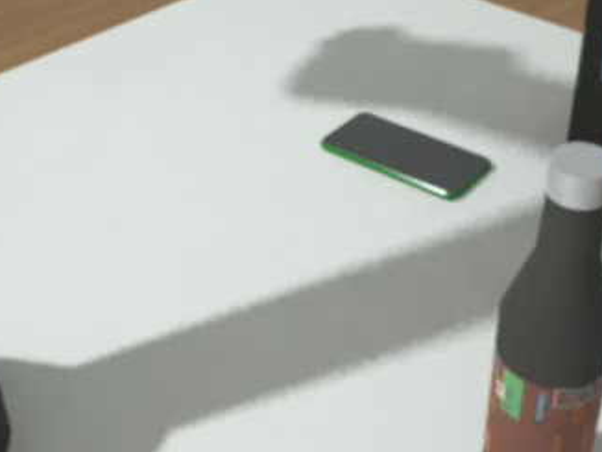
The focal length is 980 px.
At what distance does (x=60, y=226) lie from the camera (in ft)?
2.599

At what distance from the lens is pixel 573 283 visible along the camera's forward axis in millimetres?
454

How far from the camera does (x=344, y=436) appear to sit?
0.611 m

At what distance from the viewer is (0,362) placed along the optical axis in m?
0.674

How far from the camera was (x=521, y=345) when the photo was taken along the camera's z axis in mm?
475
